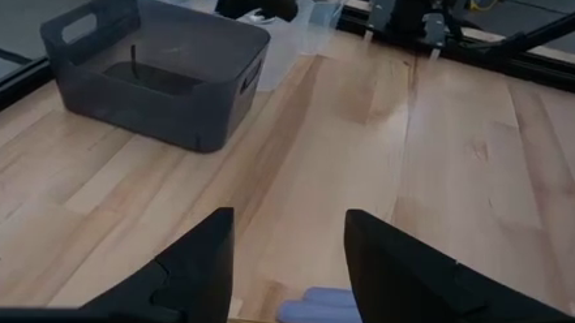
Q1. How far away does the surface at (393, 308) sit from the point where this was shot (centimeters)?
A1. The estimated depth of the surface at (393, 308) from the camera is 8.0cm.

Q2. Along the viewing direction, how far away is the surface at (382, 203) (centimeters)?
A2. From where the picture was taken, the surface at (382, 203) is about 39.3cm away.

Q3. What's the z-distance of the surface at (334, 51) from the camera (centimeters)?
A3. The picture puts the surface at (334, 51) at a depth of 63.5cm.

